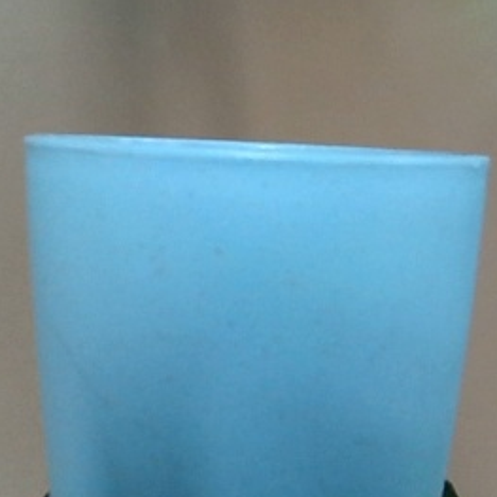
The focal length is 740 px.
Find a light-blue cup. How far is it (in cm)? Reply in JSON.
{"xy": [254, 307], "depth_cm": 9.3}
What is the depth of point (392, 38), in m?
0.682
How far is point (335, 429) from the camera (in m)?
0.101
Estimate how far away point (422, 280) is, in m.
0.101
